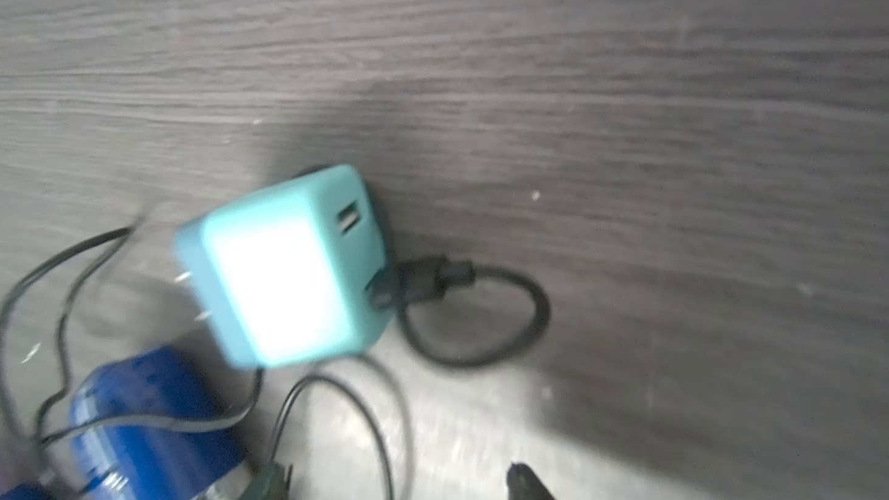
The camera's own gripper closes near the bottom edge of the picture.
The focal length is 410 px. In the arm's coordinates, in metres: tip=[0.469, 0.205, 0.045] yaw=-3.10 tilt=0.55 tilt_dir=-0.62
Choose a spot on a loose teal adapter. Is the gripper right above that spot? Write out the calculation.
Loose teal adapter: pixel (286, 271)
Going straight down, the gripper lands at: (452, 423)
Gap right in the picture ~ -0.029 m
Gap up in the picture ~ 0.045 m
Picture right, in the arm's axes = (cos(yaw), sin(yaw)) = (cos(-3.10), sin(-3.10)) = (-0.999, -0.042)
Picture up, in the arm's axes = (-sin(yaw), cos(yaw)) = (0.042, -0.999)
Move = gap right * picture right + gap up * picture up = -0.029 * (-0.999, -0.042) + 0.045 * (0.042, -0.999) = (0.031, -0.044) m
Target = tip + move = (0.469, 0.205) + (0.031, -0.044) = (0.500, 0.161) m
Distance to move = sqrt(0.031**2 + (-0.044)**2) = 0.054 m
Lined up (within 0.02 m)? 0.054 >= 0.02, so no
